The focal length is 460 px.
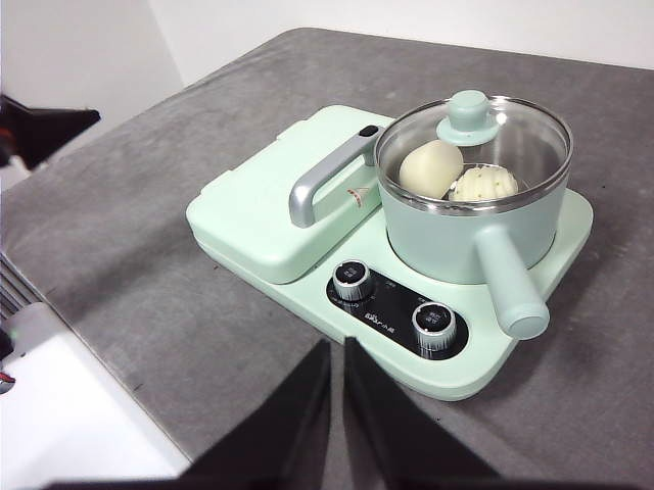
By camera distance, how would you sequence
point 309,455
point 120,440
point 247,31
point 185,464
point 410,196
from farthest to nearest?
point 247,31
point 120,440
point 185,464
point 410,196
point 309,455

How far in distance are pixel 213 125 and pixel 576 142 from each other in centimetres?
57.1

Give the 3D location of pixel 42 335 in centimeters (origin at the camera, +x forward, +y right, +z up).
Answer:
(51.9, -32.8, -10.3)

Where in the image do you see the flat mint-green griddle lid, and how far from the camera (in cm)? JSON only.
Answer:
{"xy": [281, 204], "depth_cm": 46.2}

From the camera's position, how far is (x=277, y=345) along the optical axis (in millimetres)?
450

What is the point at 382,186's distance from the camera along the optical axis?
1.246 feet

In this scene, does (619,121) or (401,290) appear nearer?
(401,290)

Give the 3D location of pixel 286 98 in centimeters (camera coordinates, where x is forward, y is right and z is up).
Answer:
(83.0, -8.7, 26.2)

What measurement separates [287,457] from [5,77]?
155.3 cm

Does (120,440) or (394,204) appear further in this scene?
(120,440)

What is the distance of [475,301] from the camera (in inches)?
14.86

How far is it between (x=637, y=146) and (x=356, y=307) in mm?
421

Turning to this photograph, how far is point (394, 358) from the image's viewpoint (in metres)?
0.35

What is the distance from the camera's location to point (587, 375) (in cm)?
37.3

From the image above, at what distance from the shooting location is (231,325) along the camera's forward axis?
0.48 m

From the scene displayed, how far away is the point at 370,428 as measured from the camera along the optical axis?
80 mm

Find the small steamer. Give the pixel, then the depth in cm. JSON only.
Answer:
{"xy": [472, 226], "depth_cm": 34.3}

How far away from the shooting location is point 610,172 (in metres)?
0.54

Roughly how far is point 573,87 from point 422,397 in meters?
0.54
